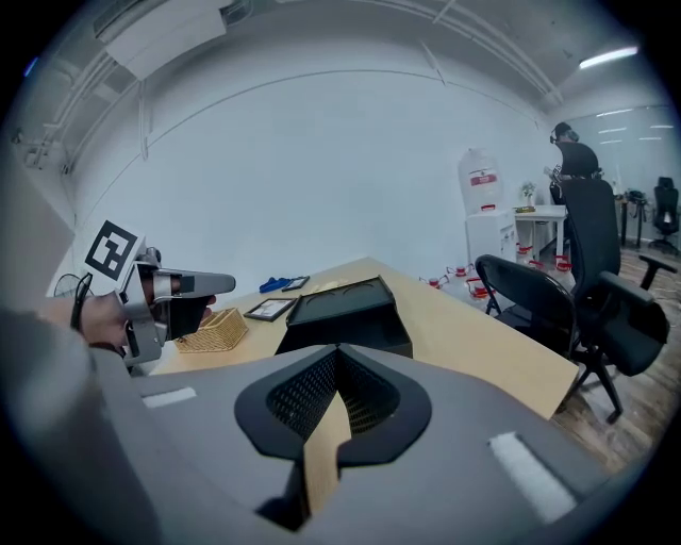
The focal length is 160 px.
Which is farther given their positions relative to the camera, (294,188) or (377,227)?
(377,227)

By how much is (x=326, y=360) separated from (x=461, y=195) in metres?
1.464

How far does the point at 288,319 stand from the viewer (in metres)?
0.335

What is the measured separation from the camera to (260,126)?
75.4 centimetres

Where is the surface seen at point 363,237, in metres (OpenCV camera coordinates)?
(0.134, -0.185, 0.989)

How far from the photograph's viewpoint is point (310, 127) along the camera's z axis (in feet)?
2.639

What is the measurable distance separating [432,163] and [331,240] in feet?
3.047

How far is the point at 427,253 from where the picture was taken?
1.072 meters

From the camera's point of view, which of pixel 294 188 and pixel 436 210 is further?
pixel 436 210

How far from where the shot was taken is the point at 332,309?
35.3 cm

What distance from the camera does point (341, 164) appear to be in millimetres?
883

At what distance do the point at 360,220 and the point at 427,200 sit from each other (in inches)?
20.38

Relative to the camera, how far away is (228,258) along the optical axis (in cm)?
88.7

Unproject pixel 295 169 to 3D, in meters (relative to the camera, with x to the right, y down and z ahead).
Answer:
(-0.279, -0.583, 0.852)

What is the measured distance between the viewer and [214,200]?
2.649 ft

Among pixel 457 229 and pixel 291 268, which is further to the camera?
pixel 457 229

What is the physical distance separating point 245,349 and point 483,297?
1085 millimetres
